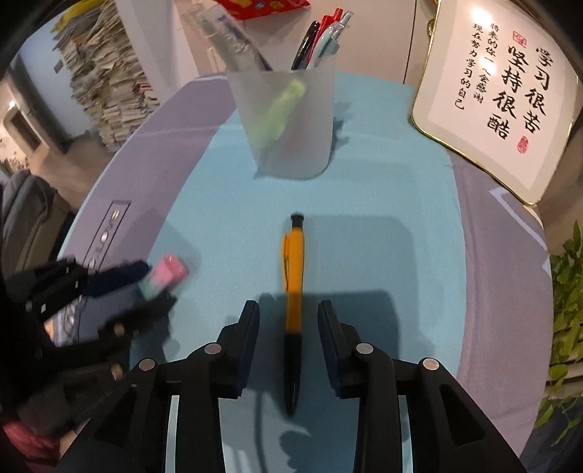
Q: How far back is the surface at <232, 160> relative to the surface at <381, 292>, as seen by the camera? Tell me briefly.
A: The surface at <232, 160> is farther by 0.061 meters.
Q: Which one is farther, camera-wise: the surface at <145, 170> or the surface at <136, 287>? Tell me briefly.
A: The surface at <145, 170> sits farther back.
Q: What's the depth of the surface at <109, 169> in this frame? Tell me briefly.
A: The depth is 0.224 meters.
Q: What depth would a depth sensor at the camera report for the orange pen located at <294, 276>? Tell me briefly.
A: Somewhere near 0.139 meters.
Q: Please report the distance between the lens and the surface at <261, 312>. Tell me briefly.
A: 0.137 meters.
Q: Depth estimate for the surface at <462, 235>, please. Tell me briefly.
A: Maybe 0.144 meters.
